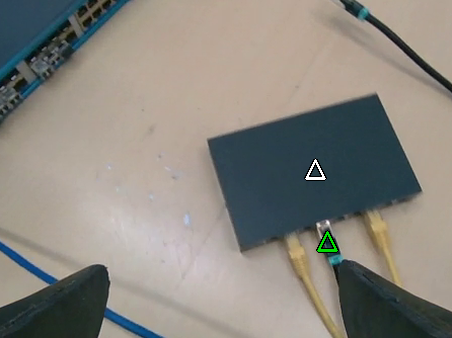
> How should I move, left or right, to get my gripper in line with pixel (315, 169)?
Right.
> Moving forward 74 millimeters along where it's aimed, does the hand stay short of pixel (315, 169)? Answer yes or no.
Yes.
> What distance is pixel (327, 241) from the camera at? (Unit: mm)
Approx. 322 millimeters.
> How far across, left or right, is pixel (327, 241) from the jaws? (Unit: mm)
79 millimeters to the right.
